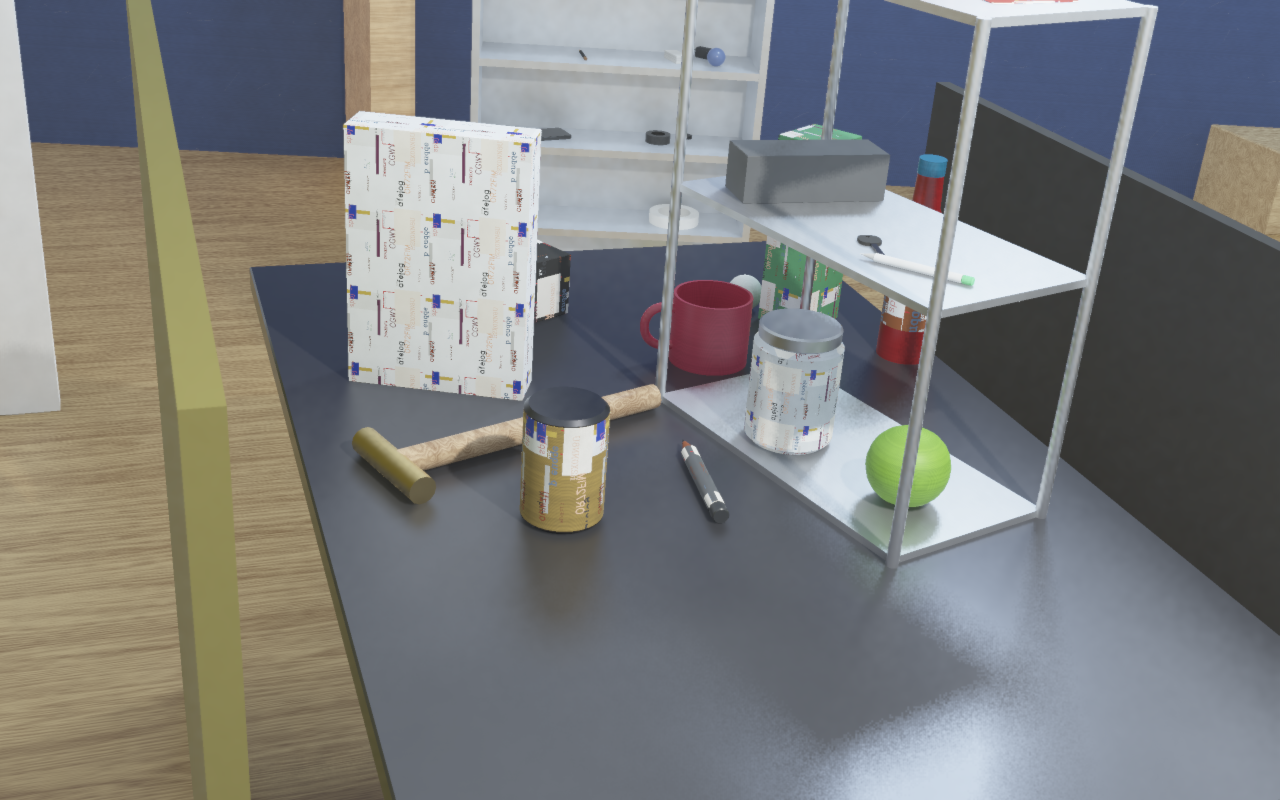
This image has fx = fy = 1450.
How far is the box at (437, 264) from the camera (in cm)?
148.8
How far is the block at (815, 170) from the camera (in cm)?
138.7
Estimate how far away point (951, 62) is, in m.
4.28
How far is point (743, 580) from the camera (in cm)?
120.3
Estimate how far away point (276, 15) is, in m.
4.11
